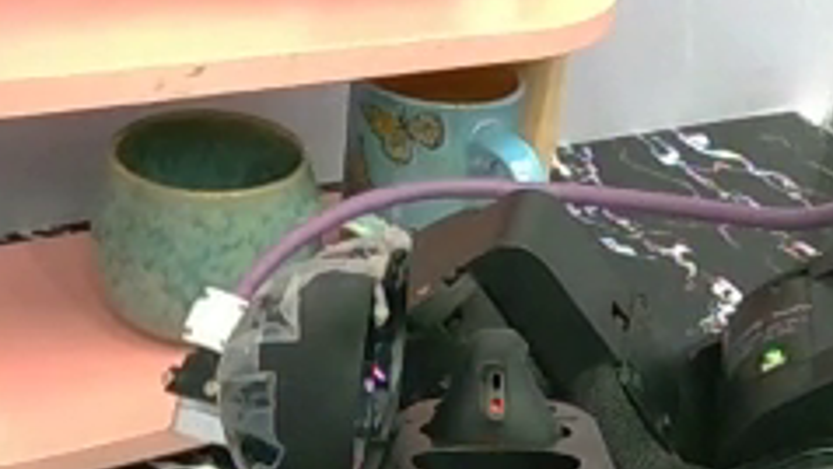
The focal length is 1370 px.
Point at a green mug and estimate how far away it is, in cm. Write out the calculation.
Position in the image: (204, 183)
Opposite edges: (103, 277), (270, 123)
Span in the image = √((270 − 103)² + (277 − 123)²) = 227 px
Real span ≈ 10.7 cm
Depth = focal length × real span / span in the image = 1370 × 10.7 / 227 = 64.6 cm
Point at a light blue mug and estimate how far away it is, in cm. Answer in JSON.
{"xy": [446, 127], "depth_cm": 64.0}
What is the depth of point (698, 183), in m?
0.94
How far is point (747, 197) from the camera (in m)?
0.94
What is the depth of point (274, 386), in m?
0.11
